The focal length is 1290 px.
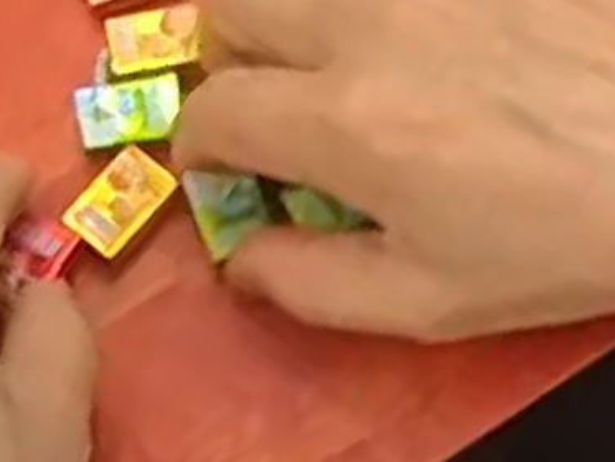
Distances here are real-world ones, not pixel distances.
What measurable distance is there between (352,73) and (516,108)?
1.25 inches

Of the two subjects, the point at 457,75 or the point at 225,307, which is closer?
the point at 457,75

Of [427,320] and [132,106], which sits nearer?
[427,320]

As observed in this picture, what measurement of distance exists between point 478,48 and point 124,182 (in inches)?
4.09

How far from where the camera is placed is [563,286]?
24.8cm

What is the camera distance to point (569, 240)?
244 millimetres

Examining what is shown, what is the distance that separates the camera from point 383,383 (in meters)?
0.299

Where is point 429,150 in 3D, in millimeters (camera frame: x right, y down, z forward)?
(23, -15, 243)

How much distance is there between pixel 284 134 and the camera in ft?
0.836

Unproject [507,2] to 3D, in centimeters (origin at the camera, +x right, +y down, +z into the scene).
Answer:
(3.8, -4.4, 24.8)

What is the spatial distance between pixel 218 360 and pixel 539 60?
0.351 feet

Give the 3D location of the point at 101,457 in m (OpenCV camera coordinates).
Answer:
(-0.048, 0.052, 0.296)

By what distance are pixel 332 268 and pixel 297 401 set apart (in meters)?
0.039

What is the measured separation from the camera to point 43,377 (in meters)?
0.247

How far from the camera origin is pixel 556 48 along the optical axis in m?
0.246

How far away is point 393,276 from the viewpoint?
268mm

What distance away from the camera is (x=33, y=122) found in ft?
1.072

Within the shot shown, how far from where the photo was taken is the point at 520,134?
242 mm

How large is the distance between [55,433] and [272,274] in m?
0.068

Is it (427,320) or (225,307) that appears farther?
(225,307)

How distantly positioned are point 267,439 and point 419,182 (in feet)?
0.273
